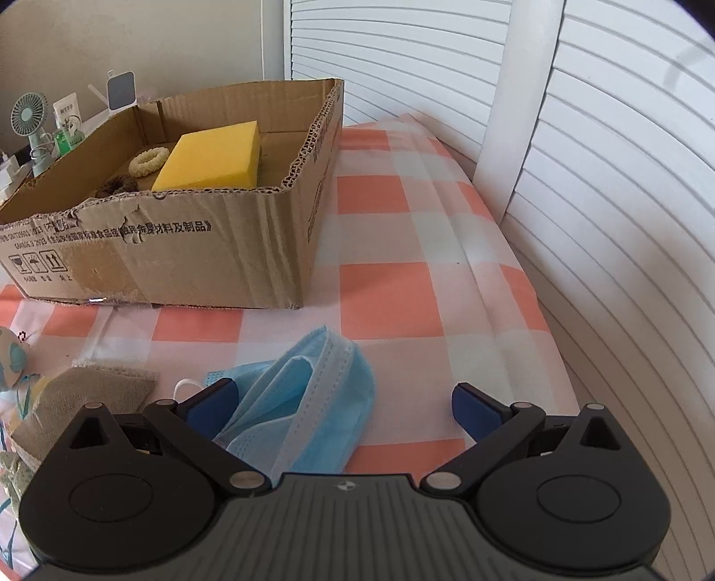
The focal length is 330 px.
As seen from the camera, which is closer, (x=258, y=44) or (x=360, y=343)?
(x=360, y=343)

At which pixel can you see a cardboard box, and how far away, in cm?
(178,250), 14.4 cm

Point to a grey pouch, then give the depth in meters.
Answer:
[85, 393], 0.120 meters

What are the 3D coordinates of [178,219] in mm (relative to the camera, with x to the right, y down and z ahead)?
(-74, -38, 130)

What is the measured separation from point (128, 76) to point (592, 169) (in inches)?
30.30

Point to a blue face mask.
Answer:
(308, 402)

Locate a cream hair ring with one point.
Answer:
(149, 160)

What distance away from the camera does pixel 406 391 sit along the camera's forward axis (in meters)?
0.155

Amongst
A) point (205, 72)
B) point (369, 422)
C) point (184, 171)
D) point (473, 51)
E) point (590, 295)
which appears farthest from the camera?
point (205, 72)

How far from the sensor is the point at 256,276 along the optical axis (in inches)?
6.20

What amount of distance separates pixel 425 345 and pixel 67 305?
0.822 ft

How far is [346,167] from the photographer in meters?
0.288

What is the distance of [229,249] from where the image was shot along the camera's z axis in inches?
5.65

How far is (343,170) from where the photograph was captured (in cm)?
28.5

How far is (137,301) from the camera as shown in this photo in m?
0.178

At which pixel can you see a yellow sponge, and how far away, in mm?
[212, 157], 206 mm

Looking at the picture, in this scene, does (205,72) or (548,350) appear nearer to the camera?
(548,350)

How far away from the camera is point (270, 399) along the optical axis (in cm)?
11.7

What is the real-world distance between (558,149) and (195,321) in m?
0.292

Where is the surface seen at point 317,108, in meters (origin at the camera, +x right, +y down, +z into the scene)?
(-0.031, -0.209, 0.306)

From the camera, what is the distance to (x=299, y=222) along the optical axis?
145 millimetres

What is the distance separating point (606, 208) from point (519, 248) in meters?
0.107
